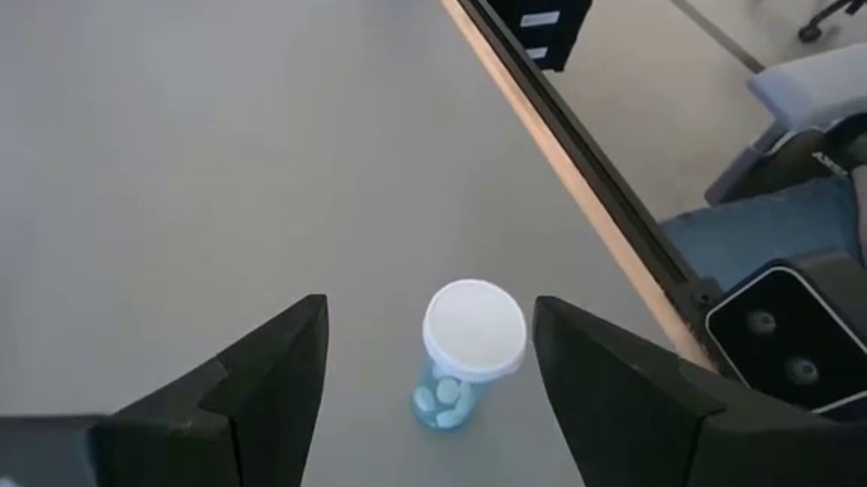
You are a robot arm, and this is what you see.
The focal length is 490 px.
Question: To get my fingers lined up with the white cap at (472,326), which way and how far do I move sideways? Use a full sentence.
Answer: Laterally, the white cap at (472,326) lies away from the gripper tips by 1.1 centimeters right.

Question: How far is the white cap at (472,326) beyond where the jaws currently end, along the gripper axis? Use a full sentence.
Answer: Along where the gripper points, the separation between its tips and the white cap at (472,326) is 1.1 centimeters.

